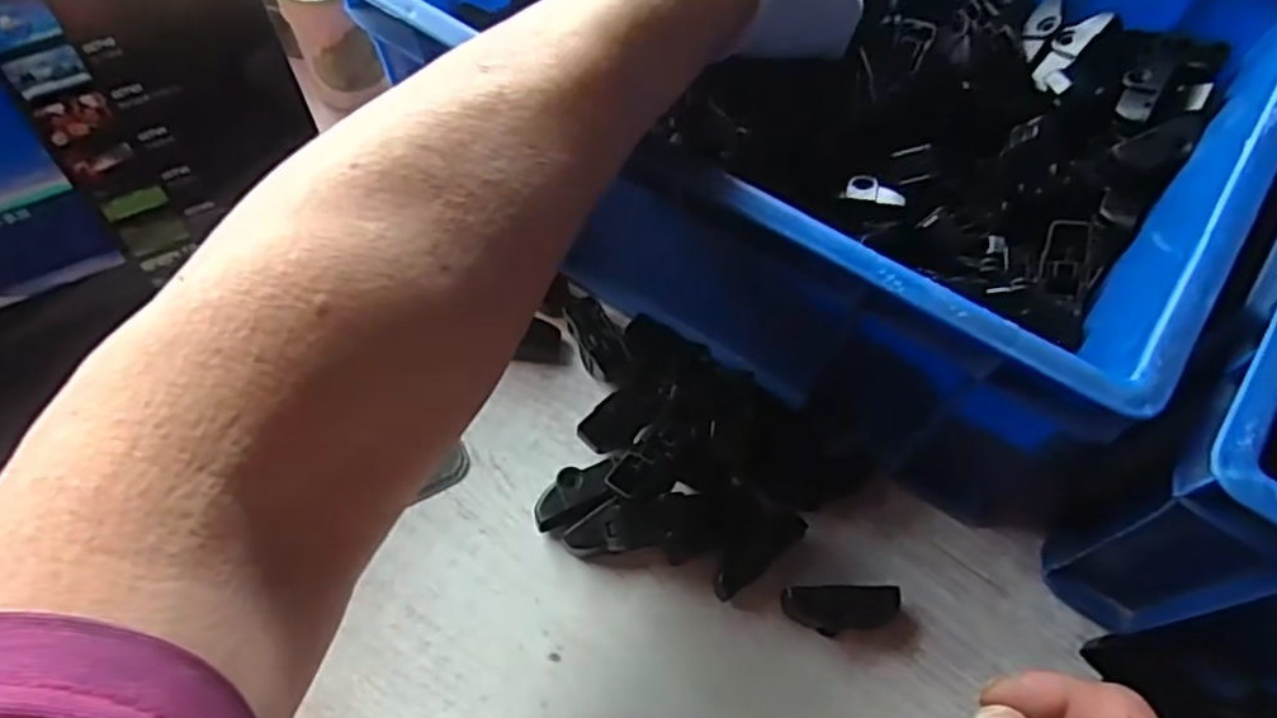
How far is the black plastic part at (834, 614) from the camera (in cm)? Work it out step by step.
Edge pixels: (782, 611), (901, 611)
True size ≈ 4.9 cm
Size in pixels = 901 - 782 = 119 px
Focal length ≈ 810 px
Distance from the camera = focal length · true size / size in pixels = 810 · 4.9 / 119 = 33.4 cm
